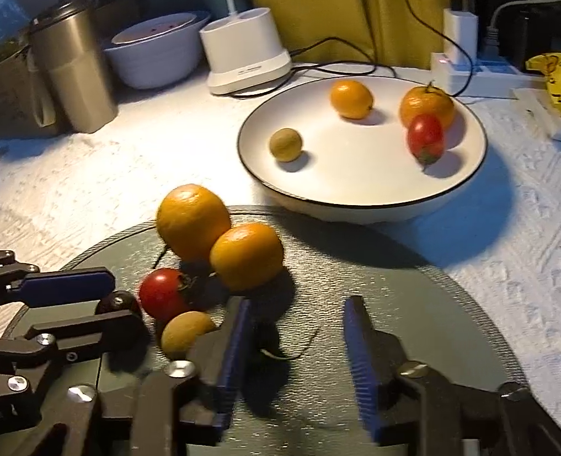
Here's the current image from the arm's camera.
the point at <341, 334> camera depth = 151 millimetres
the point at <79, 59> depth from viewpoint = 295 millimetres
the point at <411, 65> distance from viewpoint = 361 millimetres
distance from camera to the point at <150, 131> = 330 millimetres
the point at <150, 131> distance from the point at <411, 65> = 314 millimetres
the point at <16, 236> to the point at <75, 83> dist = 183 millimetres
